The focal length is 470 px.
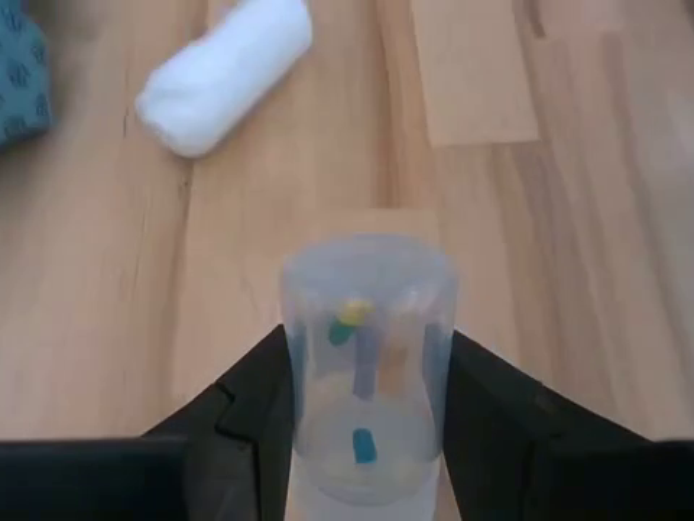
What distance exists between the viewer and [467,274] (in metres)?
0.159

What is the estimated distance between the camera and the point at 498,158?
0.576ft

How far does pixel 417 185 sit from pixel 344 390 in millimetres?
91

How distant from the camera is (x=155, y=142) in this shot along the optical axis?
7.32 inches

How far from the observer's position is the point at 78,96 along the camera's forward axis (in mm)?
197

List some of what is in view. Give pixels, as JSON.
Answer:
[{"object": "clear vial", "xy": [366, 361]}]

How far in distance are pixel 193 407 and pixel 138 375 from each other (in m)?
0.097

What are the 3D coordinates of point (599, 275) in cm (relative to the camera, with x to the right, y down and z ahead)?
(8.2, 0.5, 15.7)

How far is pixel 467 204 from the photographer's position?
0.555 ft

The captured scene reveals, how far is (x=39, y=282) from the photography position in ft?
0.542

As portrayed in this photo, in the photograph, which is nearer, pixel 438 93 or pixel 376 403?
pixel 376 403

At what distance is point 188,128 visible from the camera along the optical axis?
0.168m

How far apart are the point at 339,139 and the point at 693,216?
12.6 centimetres

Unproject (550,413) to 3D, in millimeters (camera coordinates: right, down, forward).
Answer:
(28, 21, 66)

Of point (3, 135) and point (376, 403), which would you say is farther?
point (3, 135)

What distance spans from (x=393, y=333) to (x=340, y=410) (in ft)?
0.073

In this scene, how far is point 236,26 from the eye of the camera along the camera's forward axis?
0.567 feet
